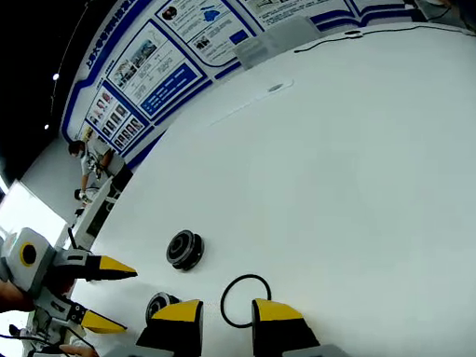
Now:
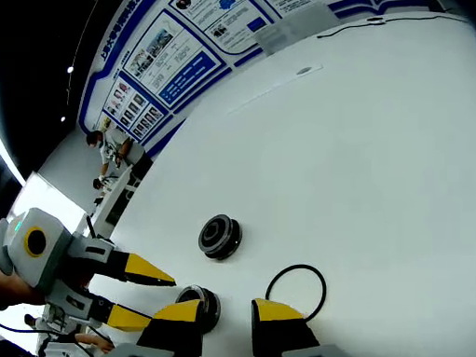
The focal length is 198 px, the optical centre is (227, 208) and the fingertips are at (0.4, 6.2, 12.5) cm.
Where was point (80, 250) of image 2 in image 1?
[62, 259]
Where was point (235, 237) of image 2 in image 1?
[197, 250]
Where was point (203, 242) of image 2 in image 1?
[170, 255]
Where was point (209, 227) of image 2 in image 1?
[175, 241]
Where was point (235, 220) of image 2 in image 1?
[198, 235]
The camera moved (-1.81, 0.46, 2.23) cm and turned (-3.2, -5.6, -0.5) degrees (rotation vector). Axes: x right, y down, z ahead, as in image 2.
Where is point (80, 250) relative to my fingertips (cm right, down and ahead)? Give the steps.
Same point in image 1: (62, 259)
Lens distortion: too large to triangulate
Depth by eye: about 15.7 cm
Right of the camera: about -14.9 cm
Down from the camera: about 4.3 cm
From the fingertips = (right, down, depth) - fingertips = (-14.9, 4.3, 15.7) - (0.4, 6.2, 12.5) = (-15.3, -1.9, 3.2) cm
Between the fingers? no
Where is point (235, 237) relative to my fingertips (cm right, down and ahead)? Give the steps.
Same point in image 1: (197, 250)
Lens distortion: small
With the camera's turn undone = (197, 250) rotated by (3.2, 5.6, 0.5) degrees = (216, 238)
Disparity in x = 216 - 235 = -19 px
Pixels from centre = 216 - 227 = -11 px
Depth = (focal length * move right - pixels from centre * move ahead) / disparity = (198 * (-1.81) - (-11) * 2.23) / (-19) = (-358.38 - (-24.53)) / (-19) = -333.85 / (-19) = 17.6 cm
Right of the camera = (x - centre x) * depth / focal length = (235 - 227) * 17.6 / 198 = 0.7 cm
Down from the camera = (y - centre y) * depth / focal length = (237 - 208) * 17.6 / 198 = 2.6 cm
From the fingertips = (right, down, depth) - fingertips = (0.7, 2.6, 17.6) - (0.4, 6.2, 12.5) = (0.3, -3.6, 5.1) cm
Between the fingers? no
